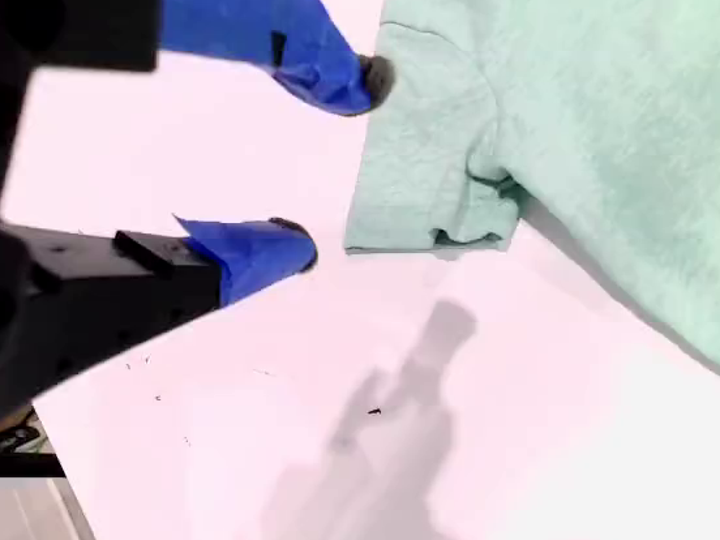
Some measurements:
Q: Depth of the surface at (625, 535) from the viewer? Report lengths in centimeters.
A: 11.8 cm
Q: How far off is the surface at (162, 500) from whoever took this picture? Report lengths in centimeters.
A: 21.5 cm
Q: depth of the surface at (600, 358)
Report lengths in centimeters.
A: 12.8 cm
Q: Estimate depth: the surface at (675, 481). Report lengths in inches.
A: 4.5 in
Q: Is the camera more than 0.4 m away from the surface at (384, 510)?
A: No
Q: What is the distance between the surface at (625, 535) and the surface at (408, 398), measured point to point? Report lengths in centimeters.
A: 6.4 cm
